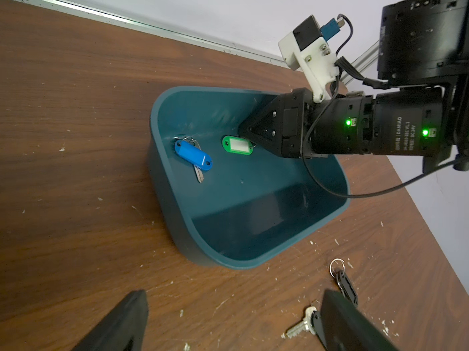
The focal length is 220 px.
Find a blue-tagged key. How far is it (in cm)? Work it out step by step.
Position in the image: (186, 150)
Endpoints: (174, 143), (211, 167)
Size in pixels = √((211 − 174)² + (167 − 143)²) = 44 px
True size ≈ 5.0 cm
Depth = focal length × true size / size in pixels = 220 × 5.0 / 44 = 25.0 cm
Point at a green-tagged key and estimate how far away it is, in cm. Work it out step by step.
Position in the image: (235, 145)
Endpoints: (222, 142), (253, 148)
Size in pixels = √((253 − 222)² + (148 − 142)²) = 32 px
True size ≈ 4.7 cm
Depth = focal length × true size / size in pixels = 220 × 4.7 / 32 = 32.3 cm
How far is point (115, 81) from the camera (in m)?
0.266
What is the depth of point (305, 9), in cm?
44.9
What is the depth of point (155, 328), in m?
0.180
